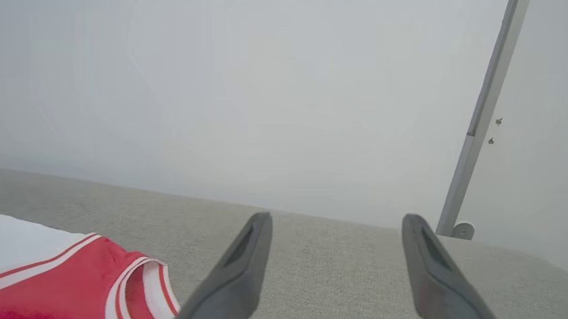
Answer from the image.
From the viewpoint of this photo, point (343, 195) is 60.1 centimeters away.
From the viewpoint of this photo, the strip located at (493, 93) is 50.3 centimeters away.
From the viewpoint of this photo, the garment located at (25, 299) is 27.3 centimeters away.
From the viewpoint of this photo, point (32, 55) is 60.6 centimeters away.
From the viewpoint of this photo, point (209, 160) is 62.5 centimeters away.
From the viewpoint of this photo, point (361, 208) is 60.6 centimeters away.
